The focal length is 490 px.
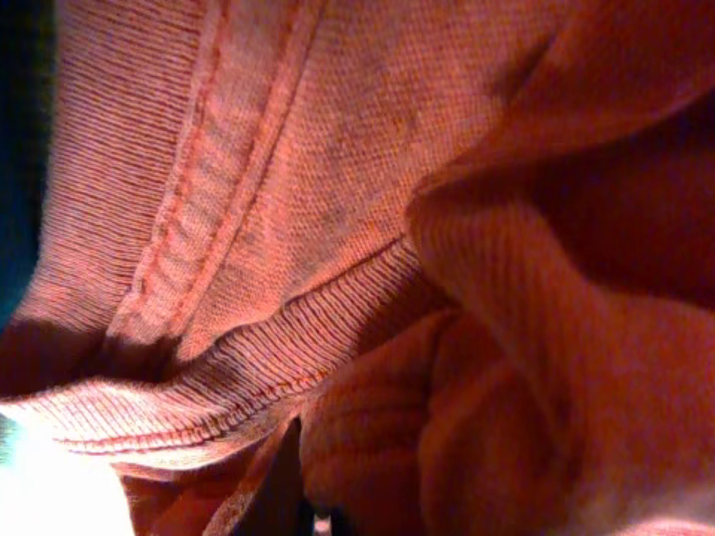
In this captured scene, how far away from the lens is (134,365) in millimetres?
91

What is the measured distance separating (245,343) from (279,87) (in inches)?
1.77

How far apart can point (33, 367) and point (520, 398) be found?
0.09m

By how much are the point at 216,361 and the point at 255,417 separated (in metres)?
0.01

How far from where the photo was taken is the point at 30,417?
0.09m

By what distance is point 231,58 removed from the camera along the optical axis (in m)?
0.06

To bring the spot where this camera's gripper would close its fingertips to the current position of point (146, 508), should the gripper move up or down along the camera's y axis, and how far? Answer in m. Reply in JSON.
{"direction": "down", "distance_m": 0.024}

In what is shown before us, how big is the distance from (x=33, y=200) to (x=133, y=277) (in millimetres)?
20

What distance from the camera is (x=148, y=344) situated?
0.289 feet

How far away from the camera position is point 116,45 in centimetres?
6.3

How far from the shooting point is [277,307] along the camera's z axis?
0.08 meters

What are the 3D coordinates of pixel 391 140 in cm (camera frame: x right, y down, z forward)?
(0.5, -1.8, 6.8)

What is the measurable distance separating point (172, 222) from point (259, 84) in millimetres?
26

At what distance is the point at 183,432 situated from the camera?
3.78 inches

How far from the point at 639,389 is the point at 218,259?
62mm

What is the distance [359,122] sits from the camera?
0.07 meters

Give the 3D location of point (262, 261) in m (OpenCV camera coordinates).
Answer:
(-0.015, -0.001, 0.078)

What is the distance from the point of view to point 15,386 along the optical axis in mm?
91

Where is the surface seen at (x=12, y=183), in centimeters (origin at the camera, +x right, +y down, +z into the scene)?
(-5.4, -1.3, 7.2)

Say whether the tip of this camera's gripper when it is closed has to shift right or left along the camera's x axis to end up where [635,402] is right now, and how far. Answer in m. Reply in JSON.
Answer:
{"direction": "right", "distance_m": 0.040}

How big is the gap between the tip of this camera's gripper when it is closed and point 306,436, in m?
0.02

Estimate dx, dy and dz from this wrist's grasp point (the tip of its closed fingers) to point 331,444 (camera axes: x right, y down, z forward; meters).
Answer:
(0.003, -0.005, -0.017)
